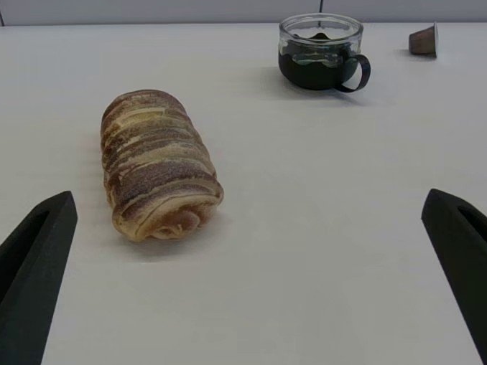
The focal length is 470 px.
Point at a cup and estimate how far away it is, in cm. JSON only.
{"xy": [320, 57], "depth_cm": 41.0}
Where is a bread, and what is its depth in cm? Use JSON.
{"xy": [164, 191], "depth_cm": 26.3}
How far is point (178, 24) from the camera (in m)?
0.592
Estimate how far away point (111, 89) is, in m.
0.449
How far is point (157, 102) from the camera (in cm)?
33.4
